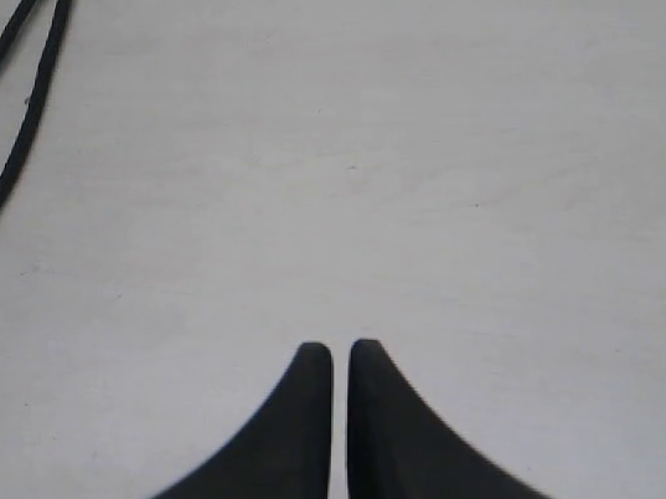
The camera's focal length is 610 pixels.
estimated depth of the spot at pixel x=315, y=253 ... 26.7 cm
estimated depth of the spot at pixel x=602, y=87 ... 30.2 cm
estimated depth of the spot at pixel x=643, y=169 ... 28.0 cm
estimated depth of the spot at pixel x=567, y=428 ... 23.2 cm
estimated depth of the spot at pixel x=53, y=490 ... 22.9 cm
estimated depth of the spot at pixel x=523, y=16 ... 32.4 cm
